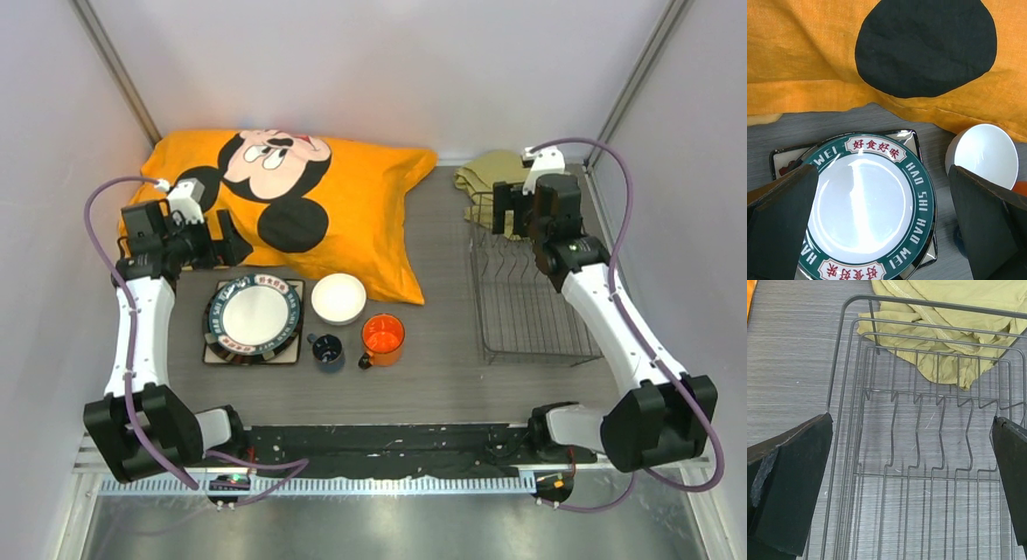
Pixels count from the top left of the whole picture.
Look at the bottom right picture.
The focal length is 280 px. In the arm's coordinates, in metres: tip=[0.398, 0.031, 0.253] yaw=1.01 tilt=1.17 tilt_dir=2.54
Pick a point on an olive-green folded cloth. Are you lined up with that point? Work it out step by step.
Olive-green folded cloth: at (950, 286)
Where the gripper would land, going straight down: (896, 455)
Gap right in the picture ≈ 0.070 m
Gap up in the picture ≈ 0.238 m
Picture right, in the arm's axes = (cos(yaw), sin(yaw)) = (cos(1.01), sin(1.01)) = (0.532, 0.847)
Picture up, in the arm's axes = (-sin(yaw), cos(yaw)) = (-0.847, 0.532)
Move = gap right * picture right + gap up * picture up = 0.070 * (0.532, 0.847) + 0.238 * (-0.847, 0.532) = (-0.164, 0.186) m
New position = tip + move = (0.398, 0.031) + (-0.164, 0.186) = (0.234, 0.217) m
Length of the move = sqrt((-0.164)^2 + 0.186^2) = 0.248 m
Lined up (within 0.02 m)? 0.248 >= 0.02, so no
